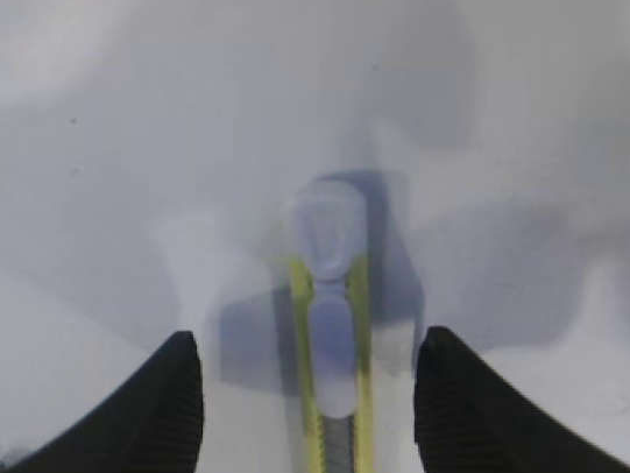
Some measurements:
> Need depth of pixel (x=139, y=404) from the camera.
3.4 in
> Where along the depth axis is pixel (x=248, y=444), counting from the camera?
5.4 in
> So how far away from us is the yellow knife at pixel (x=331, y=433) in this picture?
4.9 in
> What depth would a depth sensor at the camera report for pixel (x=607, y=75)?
4.1 in
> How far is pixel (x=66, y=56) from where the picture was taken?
4.2 in
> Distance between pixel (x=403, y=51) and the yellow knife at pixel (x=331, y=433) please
3.1 in
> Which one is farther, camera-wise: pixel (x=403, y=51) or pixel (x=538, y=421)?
pixel (x=403, y=51)
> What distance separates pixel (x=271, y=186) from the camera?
4.5 in
